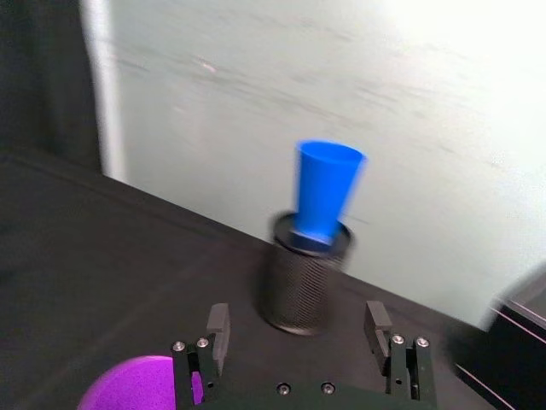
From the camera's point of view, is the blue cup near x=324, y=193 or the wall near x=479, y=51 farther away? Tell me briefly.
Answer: The wall.
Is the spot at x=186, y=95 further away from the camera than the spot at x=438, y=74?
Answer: yep
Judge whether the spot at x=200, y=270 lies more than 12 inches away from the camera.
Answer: yep
